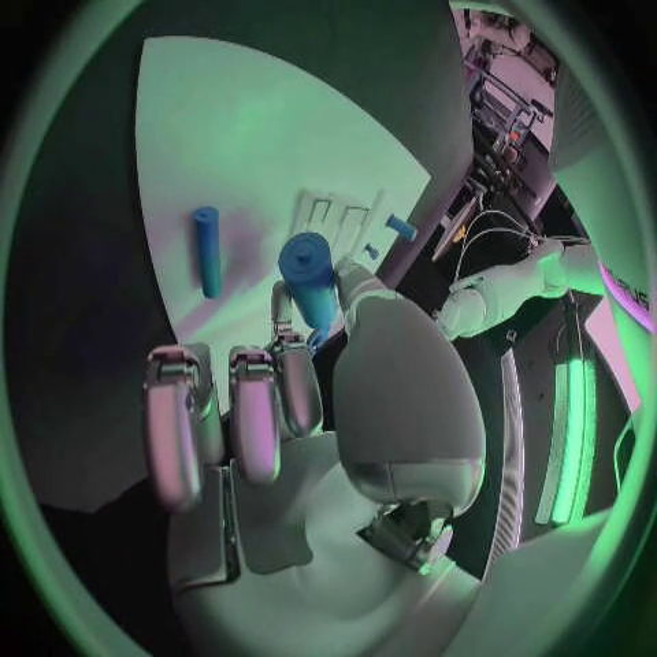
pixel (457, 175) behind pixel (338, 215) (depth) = 21.8 cm
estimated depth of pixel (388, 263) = 43.4 cm
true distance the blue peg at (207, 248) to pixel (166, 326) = 7.3 cm
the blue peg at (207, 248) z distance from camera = 8.7 cm
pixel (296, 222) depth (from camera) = 14.6 cm
